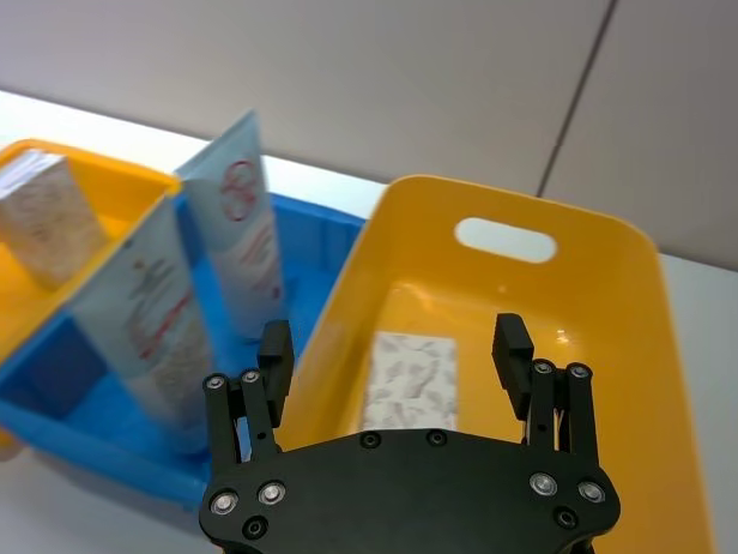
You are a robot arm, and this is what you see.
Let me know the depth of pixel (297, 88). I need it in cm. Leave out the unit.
49.0
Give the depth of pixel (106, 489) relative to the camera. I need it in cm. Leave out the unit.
30.5
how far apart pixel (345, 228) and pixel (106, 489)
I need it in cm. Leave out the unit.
25.1
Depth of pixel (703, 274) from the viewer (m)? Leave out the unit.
0.463
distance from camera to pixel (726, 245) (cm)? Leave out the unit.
46.3
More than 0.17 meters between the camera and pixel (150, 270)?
Yes
